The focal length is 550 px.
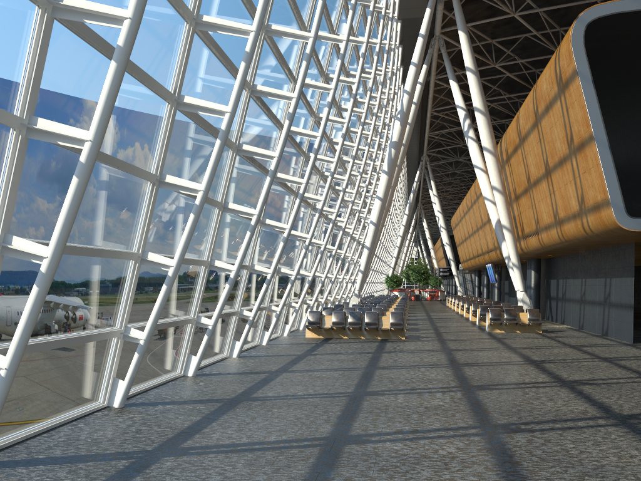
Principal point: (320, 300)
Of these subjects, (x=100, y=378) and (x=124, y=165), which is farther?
(x=100, y=378)

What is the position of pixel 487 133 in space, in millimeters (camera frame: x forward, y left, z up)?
(23040, -6964, 6983)

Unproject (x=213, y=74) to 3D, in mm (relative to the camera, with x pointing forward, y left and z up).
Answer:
(8737, 1700, 3580)

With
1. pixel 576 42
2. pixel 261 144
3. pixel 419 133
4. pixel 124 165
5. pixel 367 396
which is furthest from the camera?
pixel 419 133

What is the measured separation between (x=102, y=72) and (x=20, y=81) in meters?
1.25

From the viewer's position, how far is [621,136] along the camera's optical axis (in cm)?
1855

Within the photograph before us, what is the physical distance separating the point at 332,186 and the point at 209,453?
53.0ft

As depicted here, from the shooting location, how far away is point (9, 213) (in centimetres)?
517

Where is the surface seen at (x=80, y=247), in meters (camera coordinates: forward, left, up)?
(6.39, 2.78, 0.62)

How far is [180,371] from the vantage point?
1066 cm

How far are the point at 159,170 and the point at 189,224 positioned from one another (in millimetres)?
884

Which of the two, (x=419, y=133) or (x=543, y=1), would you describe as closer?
(x=543, y=1)

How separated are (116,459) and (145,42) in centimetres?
489

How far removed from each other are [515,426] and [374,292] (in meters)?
49.0

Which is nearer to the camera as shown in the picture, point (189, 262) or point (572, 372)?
point (189, 262)

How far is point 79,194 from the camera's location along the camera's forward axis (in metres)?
5.01

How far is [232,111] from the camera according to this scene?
7515 millimetres

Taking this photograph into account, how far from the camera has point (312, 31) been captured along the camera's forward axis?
394 inches

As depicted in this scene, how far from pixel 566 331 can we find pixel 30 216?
19759 mm

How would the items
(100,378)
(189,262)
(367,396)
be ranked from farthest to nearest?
(189,262)
(367,396)
(100,378)

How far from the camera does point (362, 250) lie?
38.2 metres

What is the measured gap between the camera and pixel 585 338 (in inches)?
712

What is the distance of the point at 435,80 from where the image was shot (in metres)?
35.4
